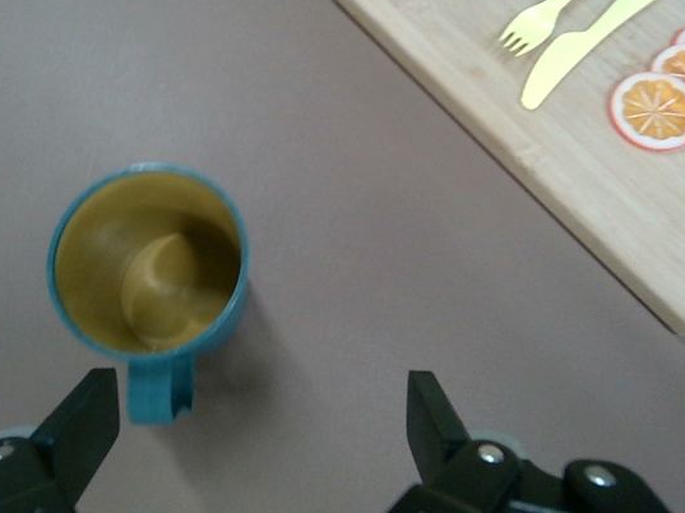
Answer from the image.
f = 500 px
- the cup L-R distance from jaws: Left 0.077 m
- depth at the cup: 0.299 m
